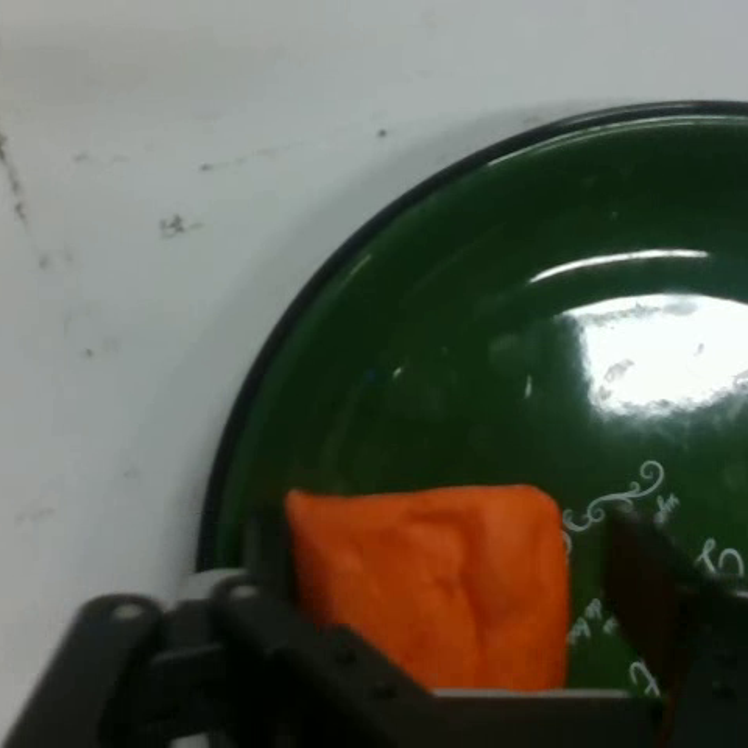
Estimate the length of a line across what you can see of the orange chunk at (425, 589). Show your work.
Real size ≈ 5.0 cm
Edges: (300, 593), (570, 586)
Apparent size = sqrt((570 - 300)^2 + (593 - 586)^2) = 270 px
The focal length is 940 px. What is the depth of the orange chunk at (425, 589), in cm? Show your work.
Depth = focal length * real size / apparent size = 940 * 5.0 / 270 = 17.4 cm
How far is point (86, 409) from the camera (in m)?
0.247
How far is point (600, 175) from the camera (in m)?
0.225
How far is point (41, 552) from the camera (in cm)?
23.9
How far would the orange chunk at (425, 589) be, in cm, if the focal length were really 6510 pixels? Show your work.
Depth = focal length * real size / apparent size = 6510 * 5.0 / 270 = 120.6 cm
